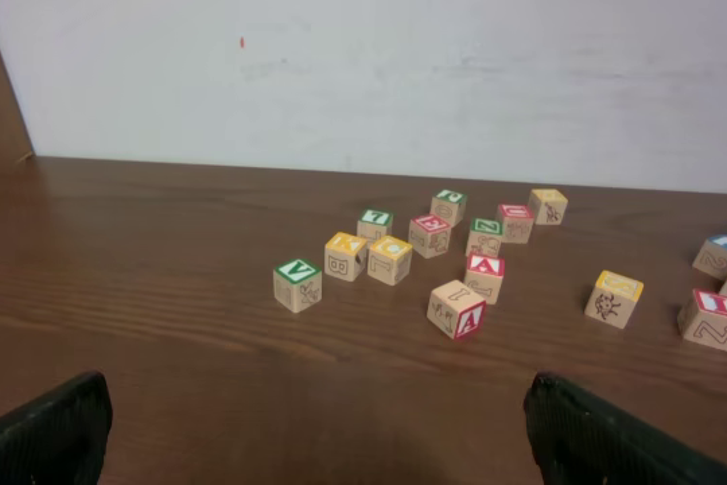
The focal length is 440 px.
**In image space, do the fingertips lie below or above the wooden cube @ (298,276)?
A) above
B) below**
B

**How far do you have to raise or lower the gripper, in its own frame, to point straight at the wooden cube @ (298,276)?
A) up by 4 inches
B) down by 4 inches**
B

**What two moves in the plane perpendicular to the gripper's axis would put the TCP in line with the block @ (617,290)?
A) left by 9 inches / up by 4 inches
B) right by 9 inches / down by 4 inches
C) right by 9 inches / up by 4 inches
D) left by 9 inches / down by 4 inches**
B

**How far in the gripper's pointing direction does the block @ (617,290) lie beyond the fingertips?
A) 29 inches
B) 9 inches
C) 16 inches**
B

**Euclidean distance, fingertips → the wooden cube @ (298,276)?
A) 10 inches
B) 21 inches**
A

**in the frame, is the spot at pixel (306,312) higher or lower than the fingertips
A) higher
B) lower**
A

